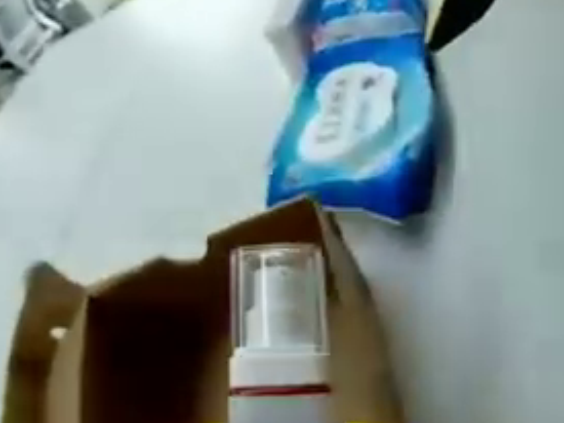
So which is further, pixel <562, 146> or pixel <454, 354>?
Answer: Pixel <562, 146>
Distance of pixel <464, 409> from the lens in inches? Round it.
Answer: Approximately 8 inches
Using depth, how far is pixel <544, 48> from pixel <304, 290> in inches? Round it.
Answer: Approximately 14 inches
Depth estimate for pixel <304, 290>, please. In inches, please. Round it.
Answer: Approximately 5 inches
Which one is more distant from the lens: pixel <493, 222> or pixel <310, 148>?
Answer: Pixel <310, 148>
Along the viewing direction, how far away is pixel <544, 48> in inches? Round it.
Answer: Approximately 12 inches
